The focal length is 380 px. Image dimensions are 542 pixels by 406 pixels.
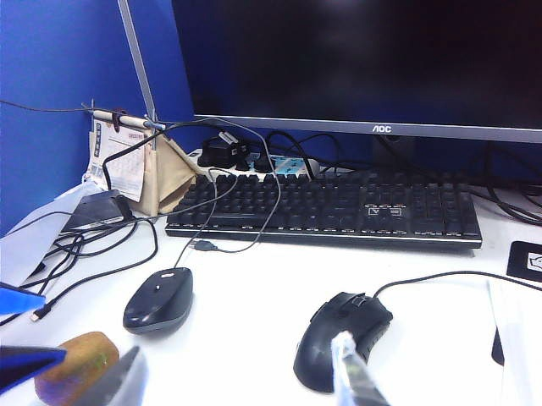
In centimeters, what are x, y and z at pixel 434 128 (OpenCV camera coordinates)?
(19.8, -9.2, 48.0)

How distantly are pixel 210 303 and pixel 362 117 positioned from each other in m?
0.308

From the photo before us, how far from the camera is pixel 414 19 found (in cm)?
42.9

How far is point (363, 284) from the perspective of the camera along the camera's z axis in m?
0.457

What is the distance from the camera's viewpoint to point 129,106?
2.485 ft

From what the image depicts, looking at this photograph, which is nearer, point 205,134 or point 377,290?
point 377,290

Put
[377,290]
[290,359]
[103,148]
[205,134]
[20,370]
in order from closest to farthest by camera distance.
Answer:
[20,370], [290,359], [377,290], [103,148], [205,134]

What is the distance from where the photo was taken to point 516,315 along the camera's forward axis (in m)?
0.392

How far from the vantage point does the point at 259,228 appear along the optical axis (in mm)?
538

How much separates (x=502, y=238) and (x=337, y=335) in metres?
0.295

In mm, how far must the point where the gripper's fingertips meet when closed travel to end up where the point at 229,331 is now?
336

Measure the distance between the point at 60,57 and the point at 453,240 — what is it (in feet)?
2.121

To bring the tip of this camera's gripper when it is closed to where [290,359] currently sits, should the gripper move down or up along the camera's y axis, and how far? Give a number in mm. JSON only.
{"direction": "down", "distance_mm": 116}

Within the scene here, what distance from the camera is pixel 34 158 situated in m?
0.622

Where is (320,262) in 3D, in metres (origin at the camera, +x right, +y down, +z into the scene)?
(0.058, 0.079, 0.499)

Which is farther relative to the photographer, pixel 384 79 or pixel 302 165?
pixel 302 165

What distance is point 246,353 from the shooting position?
387mm

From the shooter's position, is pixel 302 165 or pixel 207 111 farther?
pixel 302 165

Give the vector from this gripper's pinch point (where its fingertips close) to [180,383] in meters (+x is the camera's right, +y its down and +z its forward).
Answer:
(-0.081, 0.134, 0.269)

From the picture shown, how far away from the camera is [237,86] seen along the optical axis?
568 mm

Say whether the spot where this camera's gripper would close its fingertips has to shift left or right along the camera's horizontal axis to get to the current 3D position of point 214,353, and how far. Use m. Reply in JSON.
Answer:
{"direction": "left", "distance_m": 0.053}

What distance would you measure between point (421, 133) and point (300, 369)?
0.322 m

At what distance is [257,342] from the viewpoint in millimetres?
397

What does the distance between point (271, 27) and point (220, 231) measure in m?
0.283

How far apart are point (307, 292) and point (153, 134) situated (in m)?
0.330

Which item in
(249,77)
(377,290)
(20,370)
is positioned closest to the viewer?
(20,370)

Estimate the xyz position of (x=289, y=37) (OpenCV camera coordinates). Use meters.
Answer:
(0.017, -0.212, 0.498)
